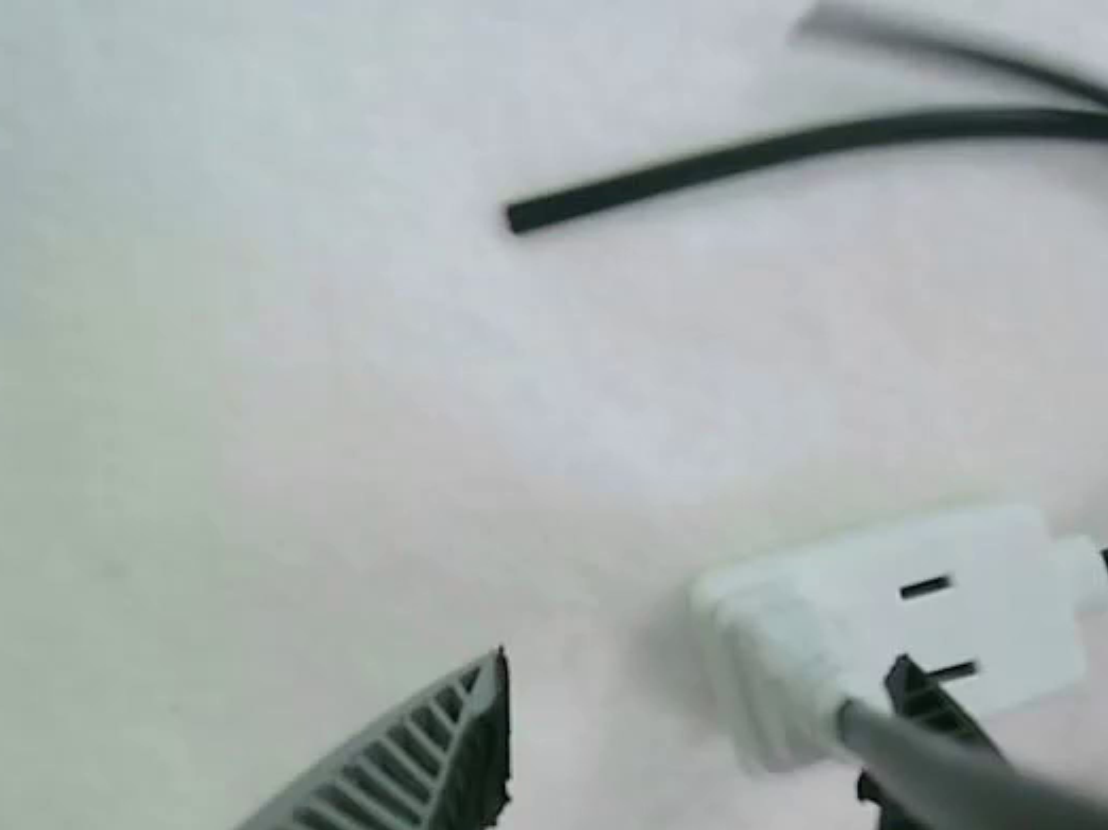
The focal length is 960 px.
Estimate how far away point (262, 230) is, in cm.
15.8
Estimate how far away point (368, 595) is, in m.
0.16
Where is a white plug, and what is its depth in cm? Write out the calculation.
Position in the image: (973, 593)
Opposite edges: (712, 680), (1104, 573)
Span in the image = sqrt((1104 - 712)**2 + (680 - 573)**2) = 406 px
True span ~ 6.1 cm
Distance = focal length * true span / span in the image = 960 * 6.1 / 406 = 14.4 cm
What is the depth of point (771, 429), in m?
0.15
